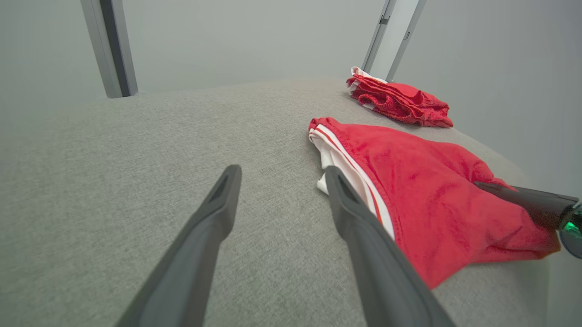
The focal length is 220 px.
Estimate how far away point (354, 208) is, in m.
0.079
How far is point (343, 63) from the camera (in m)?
1.005
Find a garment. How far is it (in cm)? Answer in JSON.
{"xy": [405, 103], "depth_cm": 34.8}
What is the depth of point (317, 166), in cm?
22.9
